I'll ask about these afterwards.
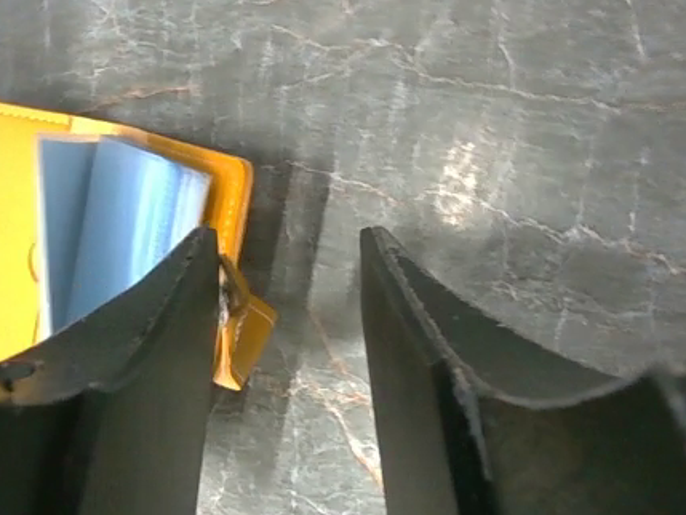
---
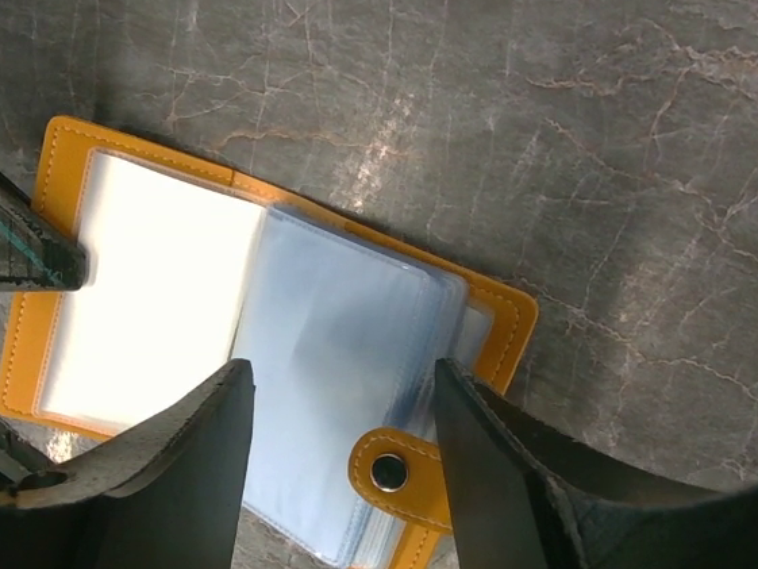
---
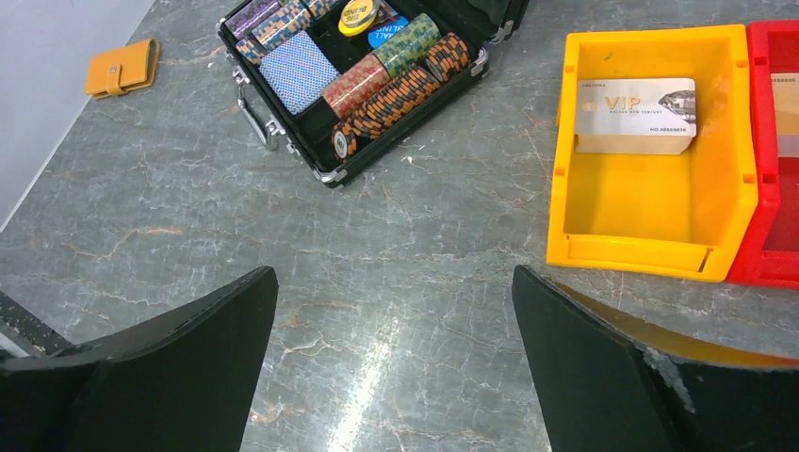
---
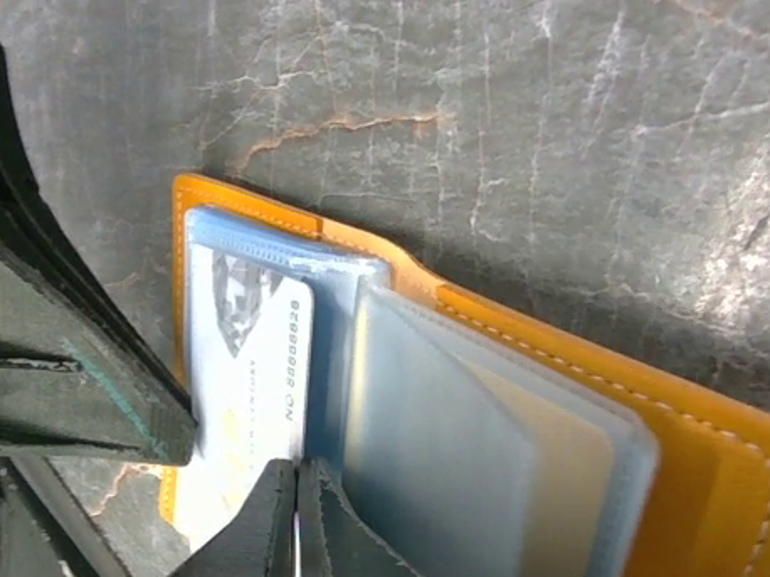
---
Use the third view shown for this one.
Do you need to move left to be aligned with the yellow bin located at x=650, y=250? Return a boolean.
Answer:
false
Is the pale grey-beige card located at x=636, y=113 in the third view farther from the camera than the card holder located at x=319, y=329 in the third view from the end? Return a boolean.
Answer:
true
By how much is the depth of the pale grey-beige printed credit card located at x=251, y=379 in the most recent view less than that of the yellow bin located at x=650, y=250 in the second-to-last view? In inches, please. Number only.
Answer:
5.0
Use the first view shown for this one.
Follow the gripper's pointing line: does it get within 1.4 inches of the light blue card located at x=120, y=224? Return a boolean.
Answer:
false
